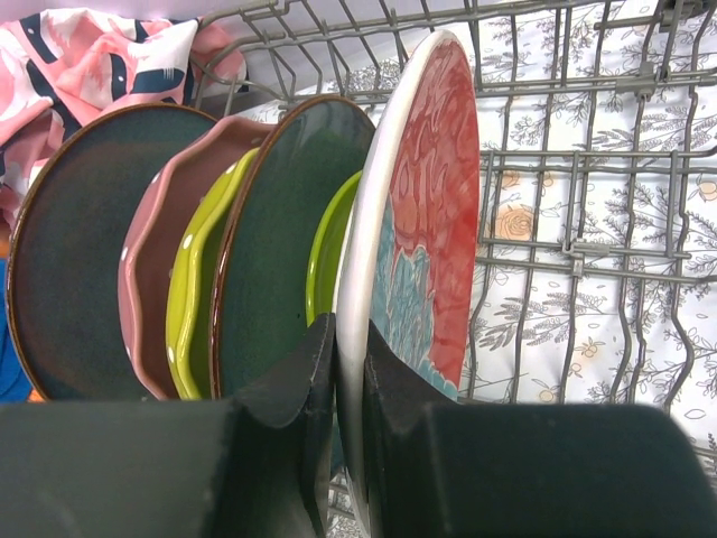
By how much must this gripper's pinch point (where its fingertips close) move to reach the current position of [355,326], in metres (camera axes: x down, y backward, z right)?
(-0.004, 0.038, 0.003)

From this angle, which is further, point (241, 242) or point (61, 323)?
point (61, 323)

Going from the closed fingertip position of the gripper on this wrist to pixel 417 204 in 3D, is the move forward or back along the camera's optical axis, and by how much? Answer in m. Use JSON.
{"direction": "forward", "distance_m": 0.040}

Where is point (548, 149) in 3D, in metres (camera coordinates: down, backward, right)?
(-0.092, -0.326, 0.148)

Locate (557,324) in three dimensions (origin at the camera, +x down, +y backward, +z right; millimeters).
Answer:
(35, -301, 143)

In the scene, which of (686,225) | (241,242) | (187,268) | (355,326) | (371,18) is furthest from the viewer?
(371,18)

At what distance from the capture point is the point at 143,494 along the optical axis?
0.030 m

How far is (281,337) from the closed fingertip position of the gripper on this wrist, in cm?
6.2

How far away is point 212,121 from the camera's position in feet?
0.968

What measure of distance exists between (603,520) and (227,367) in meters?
0.148

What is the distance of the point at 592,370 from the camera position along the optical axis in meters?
0.288

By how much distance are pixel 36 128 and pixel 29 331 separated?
0.775 ft

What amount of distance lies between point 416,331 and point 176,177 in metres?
0.135

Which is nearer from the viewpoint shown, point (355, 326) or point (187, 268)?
point (355, 326)

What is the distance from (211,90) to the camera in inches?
16.17

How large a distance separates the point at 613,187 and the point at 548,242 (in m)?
0.057

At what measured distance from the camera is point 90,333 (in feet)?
0.808

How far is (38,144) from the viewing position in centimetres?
36.6

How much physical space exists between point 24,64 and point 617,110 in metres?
0.457

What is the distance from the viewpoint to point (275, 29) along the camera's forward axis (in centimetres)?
36.8

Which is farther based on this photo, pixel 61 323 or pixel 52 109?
pixel 52 109

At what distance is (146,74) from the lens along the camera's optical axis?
12.46 inches

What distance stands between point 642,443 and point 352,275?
0.085 metres

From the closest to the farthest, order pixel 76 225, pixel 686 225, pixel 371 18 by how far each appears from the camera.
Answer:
pixel 76 225, pixel 686 225, pixel 371 18

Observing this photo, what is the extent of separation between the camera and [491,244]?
0.323m

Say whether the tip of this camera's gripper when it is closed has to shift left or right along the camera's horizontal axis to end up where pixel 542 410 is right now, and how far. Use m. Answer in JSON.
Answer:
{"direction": "right", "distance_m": 0.016}

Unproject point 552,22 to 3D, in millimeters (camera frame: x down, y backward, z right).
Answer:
(-198, -344, 161)
